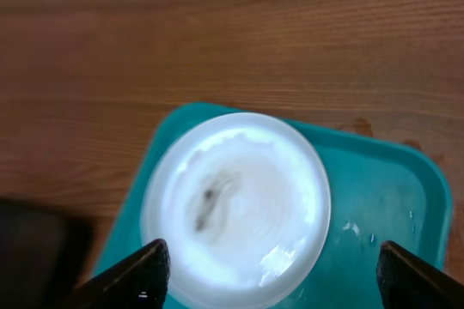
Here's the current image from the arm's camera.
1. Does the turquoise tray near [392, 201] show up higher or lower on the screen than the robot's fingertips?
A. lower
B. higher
B
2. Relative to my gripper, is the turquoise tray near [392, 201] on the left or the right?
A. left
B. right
B
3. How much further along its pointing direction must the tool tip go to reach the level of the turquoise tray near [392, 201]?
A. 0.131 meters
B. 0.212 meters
A
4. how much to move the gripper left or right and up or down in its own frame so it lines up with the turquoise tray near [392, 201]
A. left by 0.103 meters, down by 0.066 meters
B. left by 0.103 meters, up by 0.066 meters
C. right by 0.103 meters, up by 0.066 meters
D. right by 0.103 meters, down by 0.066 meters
D
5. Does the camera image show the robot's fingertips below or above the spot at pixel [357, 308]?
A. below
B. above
B
